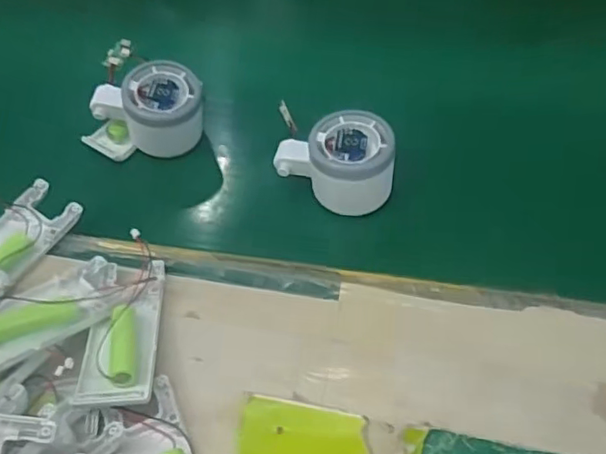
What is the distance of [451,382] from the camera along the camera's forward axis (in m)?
0.34

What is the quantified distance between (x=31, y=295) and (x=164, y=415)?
10.7cm

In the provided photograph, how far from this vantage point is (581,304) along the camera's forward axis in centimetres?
37.6

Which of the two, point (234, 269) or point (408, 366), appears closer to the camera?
point (408, 366)

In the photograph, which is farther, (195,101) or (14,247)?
(195,101)

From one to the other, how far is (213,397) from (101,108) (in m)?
0.25

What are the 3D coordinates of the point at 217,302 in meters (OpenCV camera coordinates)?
(-0.054, 0.047, 0.384)

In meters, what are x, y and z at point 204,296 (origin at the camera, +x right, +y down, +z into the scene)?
(-0.062, 0.044, 0.386)

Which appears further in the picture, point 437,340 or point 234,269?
point 234,269

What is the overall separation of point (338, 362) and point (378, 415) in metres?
0.04

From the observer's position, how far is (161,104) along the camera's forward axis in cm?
45.1

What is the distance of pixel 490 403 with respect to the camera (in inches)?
13.09

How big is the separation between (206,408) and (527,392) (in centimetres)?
17.7

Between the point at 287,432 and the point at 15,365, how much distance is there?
15.0cm

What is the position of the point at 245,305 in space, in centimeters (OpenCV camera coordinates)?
(-3.6, 4.9, 38.3)

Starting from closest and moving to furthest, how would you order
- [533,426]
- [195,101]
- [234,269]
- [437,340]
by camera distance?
[533,426] → [437,340] → [234,269] → [195,101]

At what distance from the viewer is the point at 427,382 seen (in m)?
0.34

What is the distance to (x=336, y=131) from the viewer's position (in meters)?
0.42

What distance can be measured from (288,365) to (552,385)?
0.15 metres

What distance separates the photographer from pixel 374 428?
330mm

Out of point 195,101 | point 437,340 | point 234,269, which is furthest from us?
point 195,101

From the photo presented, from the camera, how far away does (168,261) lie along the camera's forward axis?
401 mm

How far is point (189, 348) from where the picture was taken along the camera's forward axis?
365mm
